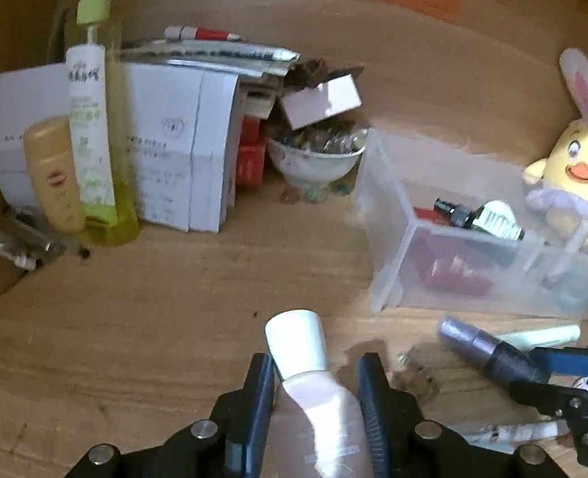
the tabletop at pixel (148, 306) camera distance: 218 mm
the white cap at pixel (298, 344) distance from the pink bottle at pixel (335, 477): 46 mm
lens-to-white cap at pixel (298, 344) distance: 114 mm
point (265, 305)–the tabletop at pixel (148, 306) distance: 81 mm
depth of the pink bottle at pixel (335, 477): 87 mm
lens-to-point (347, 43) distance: 345 mm
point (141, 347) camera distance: 191 mm
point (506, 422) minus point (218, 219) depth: -109 mm
